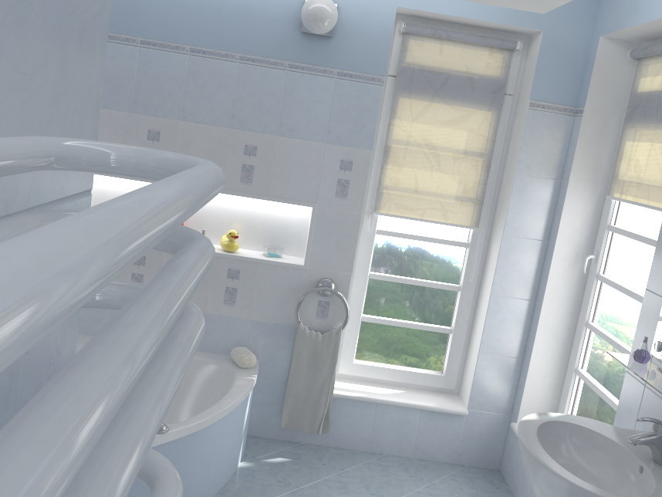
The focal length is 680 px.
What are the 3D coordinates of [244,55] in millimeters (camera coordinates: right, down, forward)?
(-442, -985, 3463)

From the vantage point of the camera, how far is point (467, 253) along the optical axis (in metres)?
3.90

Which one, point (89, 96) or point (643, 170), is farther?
point (643, 170)

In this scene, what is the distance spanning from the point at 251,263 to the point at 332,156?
2.35 ft

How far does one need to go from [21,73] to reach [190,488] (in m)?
2.84

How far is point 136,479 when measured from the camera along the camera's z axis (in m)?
2.70

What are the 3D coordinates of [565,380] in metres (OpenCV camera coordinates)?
(1.25, 0.70, 3.69)

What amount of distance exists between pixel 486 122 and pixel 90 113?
11.2 feet

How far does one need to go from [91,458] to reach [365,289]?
3708mm

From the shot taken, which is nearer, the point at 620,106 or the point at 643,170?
the point at 643,170

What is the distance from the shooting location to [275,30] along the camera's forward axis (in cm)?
345

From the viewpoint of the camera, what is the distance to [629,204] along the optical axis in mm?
3305

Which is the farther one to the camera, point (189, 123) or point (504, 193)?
point (504, 193)

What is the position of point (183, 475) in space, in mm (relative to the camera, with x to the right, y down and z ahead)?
(-628, 962, 2908)

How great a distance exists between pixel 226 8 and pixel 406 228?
1.52 meters

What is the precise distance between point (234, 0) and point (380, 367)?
85.3 inches

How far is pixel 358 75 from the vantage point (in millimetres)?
3501

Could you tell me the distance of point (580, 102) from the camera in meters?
3.54

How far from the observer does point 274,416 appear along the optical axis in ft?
12.5

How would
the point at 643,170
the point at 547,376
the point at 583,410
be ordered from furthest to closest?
the point at 547,376
the point at 583,410
the point at 643,170

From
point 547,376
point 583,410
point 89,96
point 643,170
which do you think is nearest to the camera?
point 89,96

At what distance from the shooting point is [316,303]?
3712 mm

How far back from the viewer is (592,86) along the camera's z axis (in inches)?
136
